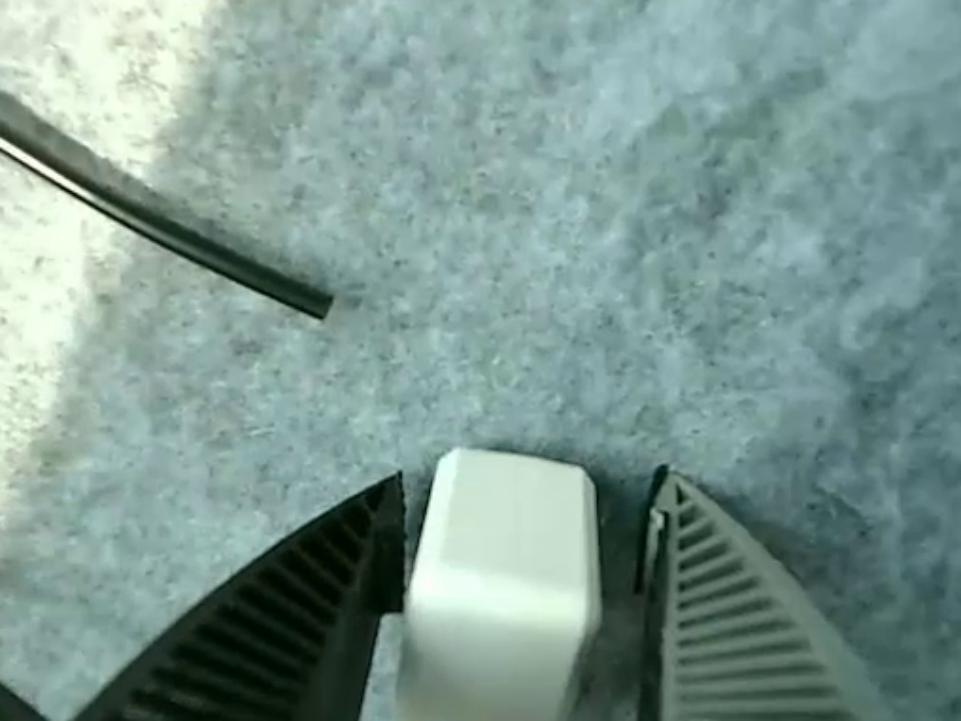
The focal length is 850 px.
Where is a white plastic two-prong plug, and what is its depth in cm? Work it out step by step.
Location: (495, 653)
Opposite edges: (402, 635), (580, 660)
Span in the image = √((580 - 402)² + (660 - 635)²) = 180 px
Physical span ≈ 2.3 cm
Depth = focal length × physical span / span in the image = 850 × 2.3 / 180 = 10.9 cm
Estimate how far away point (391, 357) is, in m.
0.129
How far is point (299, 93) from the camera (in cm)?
11.7
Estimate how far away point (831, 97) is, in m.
0.110
